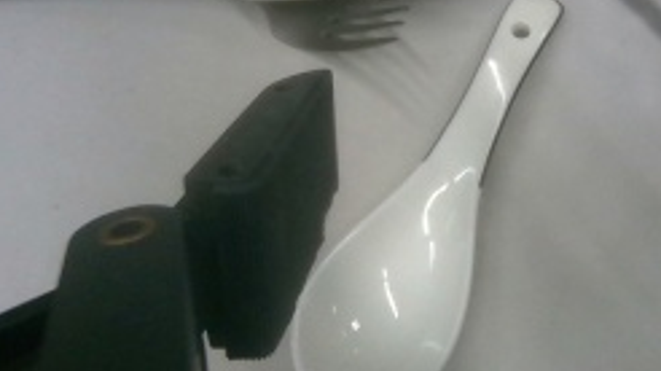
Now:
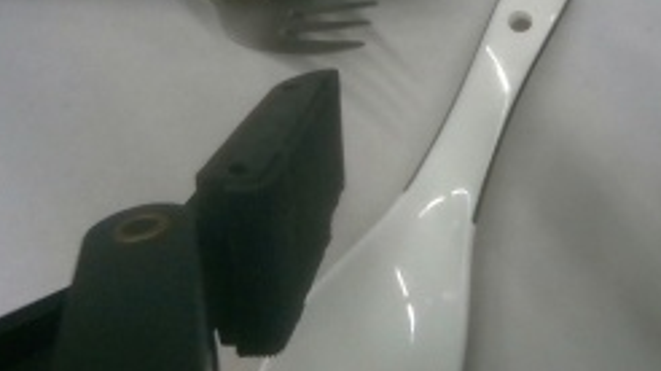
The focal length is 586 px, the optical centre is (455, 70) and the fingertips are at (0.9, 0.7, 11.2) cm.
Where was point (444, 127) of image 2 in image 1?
[455, 115]
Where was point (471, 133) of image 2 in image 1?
[477, 120]
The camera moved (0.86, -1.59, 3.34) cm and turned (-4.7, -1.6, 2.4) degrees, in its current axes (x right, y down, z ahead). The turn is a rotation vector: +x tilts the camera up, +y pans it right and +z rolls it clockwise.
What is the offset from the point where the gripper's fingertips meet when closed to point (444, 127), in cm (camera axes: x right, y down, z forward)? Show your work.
In image 1: (455, 115)
Lens distortion: small
Without the rotation = (455, 115) rotated by (4.7, 1.6, -2.4) degrees = (472, 66)
Shift in y = 66 - 127 = -61 px
Pixels from centre = 66 - 70 = -4 px
Depth = (focal length * move down - pixels from centre * move ahead) / shift = (586 * (-1.59) - (-4) * 3.34) / (-61) = (-931.74 - (-13.36)) / (-61) = -918.38 / (-61) = 15.1 cm
Right of the camera = (x - centre x) * depth / focal length = (444 - 455) * 15.1 / 586 = -0.3 cm
Down from the camera = (y - centre y) * depth / focal length = (127 - 70) * 15.1 / 586 = 1.5 cm
Offset = (right, down, depth) - fingertips = (-0.3, 1.5, 15.1) - (0.9, 0.7, 11.2) = (-1.2, 0.8, 3.9) cm
Between the fingers? no
